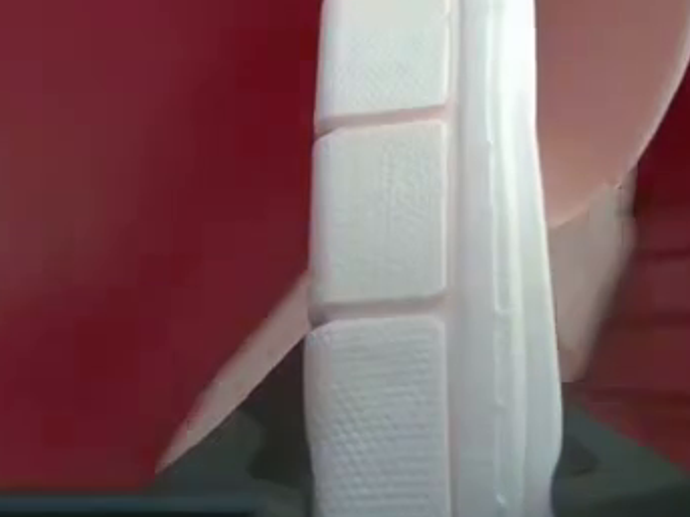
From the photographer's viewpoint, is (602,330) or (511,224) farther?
(602,330)

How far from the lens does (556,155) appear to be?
0.571 feet

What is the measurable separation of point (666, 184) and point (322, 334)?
22.1 cm

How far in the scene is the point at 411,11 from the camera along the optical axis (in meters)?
0.08

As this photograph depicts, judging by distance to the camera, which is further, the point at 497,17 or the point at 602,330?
the point at 602,330

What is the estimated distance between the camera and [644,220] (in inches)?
10.05

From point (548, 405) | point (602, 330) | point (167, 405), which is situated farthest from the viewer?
point (602, 330)

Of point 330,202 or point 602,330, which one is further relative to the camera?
point 602,330

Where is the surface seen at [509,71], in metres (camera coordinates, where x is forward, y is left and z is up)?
(0.077, -0.019, 0.022)

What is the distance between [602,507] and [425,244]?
0.097 feet

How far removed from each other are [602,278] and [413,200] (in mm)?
199

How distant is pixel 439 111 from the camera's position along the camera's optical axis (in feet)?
0.24

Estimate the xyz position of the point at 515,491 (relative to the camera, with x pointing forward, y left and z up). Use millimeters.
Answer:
(64, -16, -23)

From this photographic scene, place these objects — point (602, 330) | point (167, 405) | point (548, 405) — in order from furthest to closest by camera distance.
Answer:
1. point (602, 330)
2. point (167, 405)
3. point (548, 405)

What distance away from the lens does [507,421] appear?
66 millimetres

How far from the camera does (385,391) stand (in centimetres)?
6.7

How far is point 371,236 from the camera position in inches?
2.82

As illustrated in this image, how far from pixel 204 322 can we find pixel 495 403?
15.9 centimetres

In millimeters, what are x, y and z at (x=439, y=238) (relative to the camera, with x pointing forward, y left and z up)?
(70, -10, 2)

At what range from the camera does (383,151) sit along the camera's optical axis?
74mm

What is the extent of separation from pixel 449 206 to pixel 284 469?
0.105ft

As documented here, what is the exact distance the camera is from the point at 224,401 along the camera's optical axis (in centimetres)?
21.0
